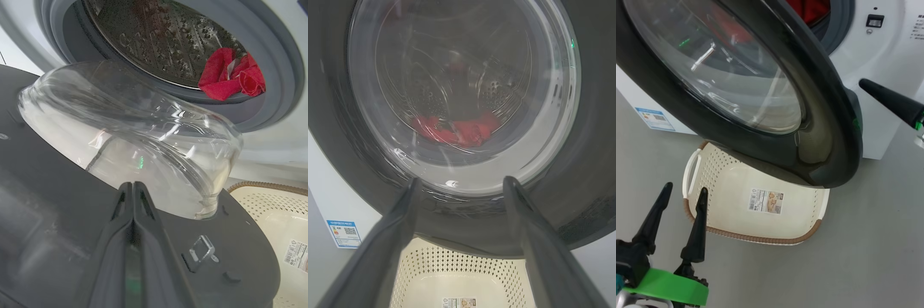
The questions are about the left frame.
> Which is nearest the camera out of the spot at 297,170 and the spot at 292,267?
The spot at 297,170 is nearer.
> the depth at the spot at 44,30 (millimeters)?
Looks like 260mm.
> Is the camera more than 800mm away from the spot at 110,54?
no
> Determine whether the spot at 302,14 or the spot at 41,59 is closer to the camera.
The spot at 302,14, I think.
